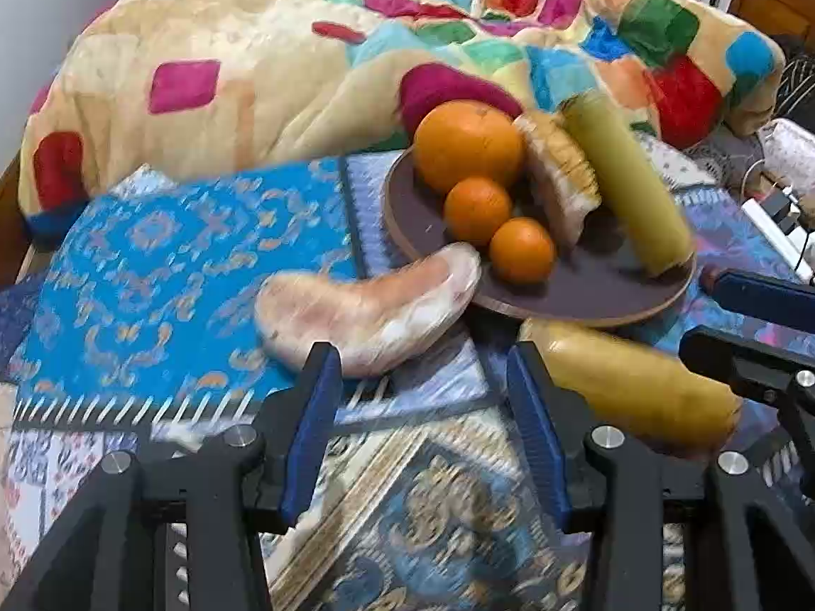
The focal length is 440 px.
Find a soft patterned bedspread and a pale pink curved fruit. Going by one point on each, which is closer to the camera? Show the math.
Soft patterned bedspread: pixel (197, 252), depth: about 23.1 cm
Pale pink curved fruit: pixel (370, 306), depth: about 18.3 cm
Depths: 18.3 < 23.1
Answer: pale pink curved fruit
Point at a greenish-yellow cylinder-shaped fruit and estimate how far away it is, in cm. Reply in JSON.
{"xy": [626, 185], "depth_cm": 21.4}
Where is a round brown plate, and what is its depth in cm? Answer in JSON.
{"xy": [574, 299], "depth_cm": 21.4}
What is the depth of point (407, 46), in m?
0.48
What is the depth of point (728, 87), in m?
0.53
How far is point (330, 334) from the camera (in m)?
0.18
